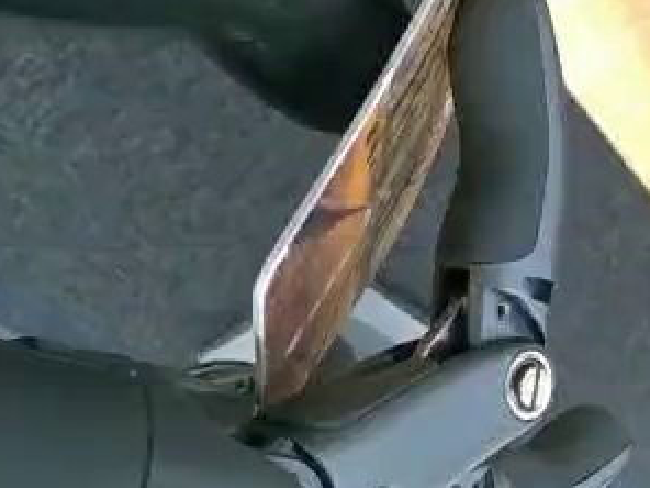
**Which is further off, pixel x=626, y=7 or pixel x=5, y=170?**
pixel x=5, y=170

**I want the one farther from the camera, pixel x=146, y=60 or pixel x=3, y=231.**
pixel x=3, y=231

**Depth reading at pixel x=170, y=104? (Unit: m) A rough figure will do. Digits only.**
1.2

